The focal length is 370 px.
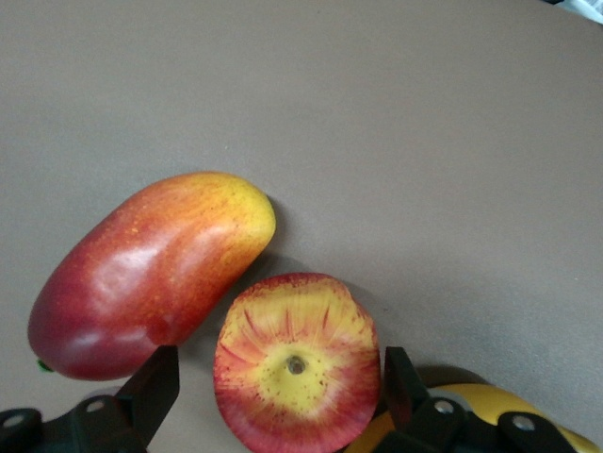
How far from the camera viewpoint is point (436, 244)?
0.196 m

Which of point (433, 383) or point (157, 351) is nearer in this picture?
point (157, 351)

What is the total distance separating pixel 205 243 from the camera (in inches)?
6.05

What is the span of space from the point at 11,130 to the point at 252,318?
0.193 m

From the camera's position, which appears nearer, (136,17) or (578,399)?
(578,399)

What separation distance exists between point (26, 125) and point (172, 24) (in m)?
0.104

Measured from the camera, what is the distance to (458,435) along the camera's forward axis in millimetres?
96

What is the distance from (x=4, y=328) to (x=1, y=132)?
0.113m

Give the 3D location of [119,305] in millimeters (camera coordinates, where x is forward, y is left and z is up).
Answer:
(146, 75, -30)

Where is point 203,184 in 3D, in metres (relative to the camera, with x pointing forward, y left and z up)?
(0.160, 0.045, 0.020)

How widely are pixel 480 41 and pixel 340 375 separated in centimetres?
19.5

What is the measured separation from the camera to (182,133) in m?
0.207

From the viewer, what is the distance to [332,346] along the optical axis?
5.15 inches

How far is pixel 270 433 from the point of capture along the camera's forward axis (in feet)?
0.416

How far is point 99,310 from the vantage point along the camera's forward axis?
14.6 centimetres

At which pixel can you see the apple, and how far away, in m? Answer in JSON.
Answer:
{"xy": [295, 363], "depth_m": 0.133}

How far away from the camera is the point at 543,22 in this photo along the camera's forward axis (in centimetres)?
20.4

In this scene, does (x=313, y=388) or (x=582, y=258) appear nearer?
(x=313, y=388)
